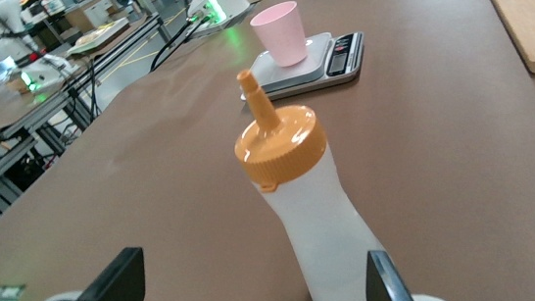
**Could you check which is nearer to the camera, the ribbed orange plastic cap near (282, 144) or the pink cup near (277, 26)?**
the ribbed orange plastic cap

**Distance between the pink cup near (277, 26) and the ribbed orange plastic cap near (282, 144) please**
38.6 cm

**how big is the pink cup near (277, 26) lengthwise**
10.0 cm

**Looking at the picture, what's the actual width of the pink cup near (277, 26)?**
6.9 cm

